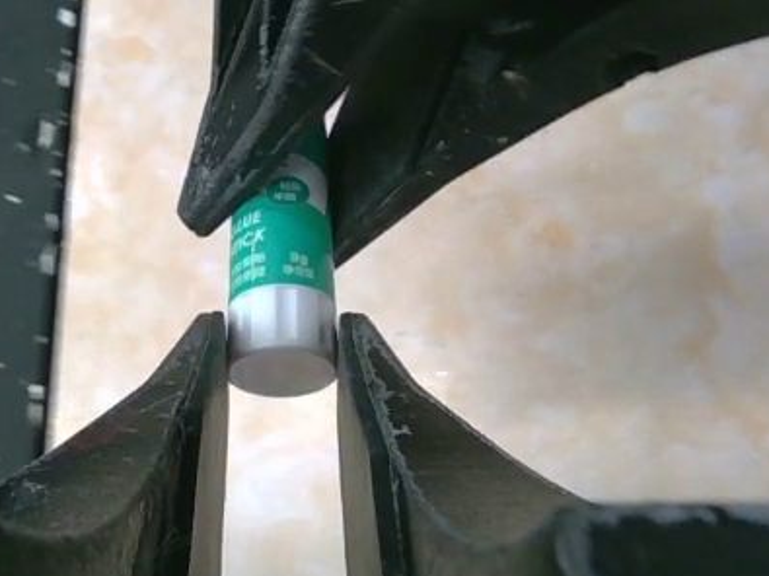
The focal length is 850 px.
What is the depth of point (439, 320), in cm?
30.9
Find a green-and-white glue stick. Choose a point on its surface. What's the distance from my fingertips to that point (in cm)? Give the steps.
Where the fingertips would meet: at (287, 338), depth ≈ 14.9 cm
Green-and-white glue stick: at (283, 308), depth ≈ 14.1 cm
Ahead = object depth - fingertip depth = 14.1 - 14.9 = -0.8 cm
Right of the fingertips ≈ -0.1 cm
Down from the fingertips ≈ -0.6 cm
Distance = √(ahead² + right² + down²) = √((-0.8)² + (-0.1)² + (-0.6)²) = 1.0 cm
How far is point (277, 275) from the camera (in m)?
0.145
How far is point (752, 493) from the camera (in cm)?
25.9
